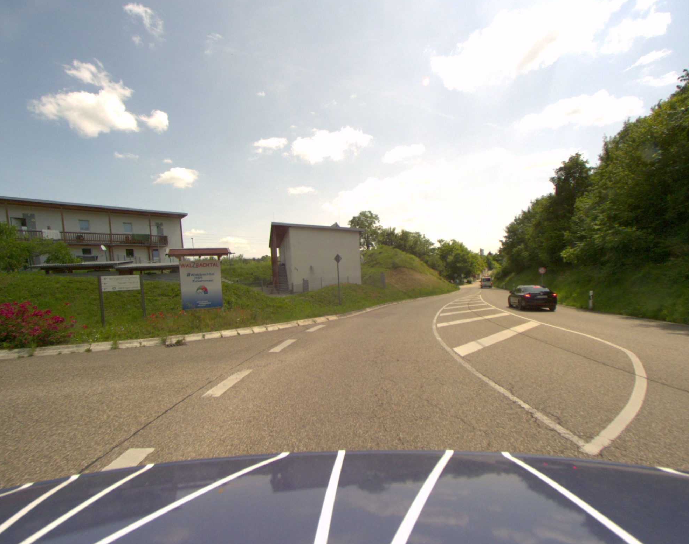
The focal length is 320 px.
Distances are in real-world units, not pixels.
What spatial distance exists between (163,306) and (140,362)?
566 centimetres

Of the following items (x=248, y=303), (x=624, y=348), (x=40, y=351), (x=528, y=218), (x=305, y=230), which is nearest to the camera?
(x=40, y=351)

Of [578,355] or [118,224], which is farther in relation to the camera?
[118,224]

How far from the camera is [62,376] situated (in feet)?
19.4

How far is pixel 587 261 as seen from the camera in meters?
24.3

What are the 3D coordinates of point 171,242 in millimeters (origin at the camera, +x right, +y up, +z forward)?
(-20862, 3477, 38390)

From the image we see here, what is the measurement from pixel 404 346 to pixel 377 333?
2.57 metres

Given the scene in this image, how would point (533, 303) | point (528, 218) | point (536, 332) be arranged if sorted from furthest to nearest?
1. point (528, 218)
2. point (533, 303)
3. point (536, 332)

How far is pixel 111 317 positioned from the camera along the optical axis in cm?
1071

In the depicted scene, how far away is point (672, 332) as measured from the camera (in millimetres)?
11233

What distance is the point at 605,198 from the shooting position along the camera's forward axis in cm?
2466

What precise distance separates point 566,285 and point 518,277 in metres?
35.0

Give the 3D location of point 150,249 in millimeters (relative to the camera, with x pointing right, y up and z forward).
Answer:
(-22335, 2507, 36625)

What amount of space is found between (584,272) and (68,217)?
46.0m

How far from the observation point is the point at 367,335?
35.7 feet

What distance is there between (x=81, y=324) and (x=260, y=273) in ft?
149

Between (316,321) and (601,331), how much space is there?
10.6 meters

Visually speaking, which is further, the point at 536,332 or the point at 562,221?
the point at 562,221

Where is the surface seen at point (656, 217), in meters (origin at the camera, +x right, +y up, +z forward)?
(16.92, 2.90, 17.66)

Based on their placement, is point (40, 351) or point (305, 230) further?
point (305, 230)

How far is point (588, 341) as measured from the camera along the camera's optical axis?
31.8 feet

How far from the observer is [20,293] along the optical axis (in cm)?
1058

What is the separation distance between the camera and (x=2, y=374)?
6037 mm
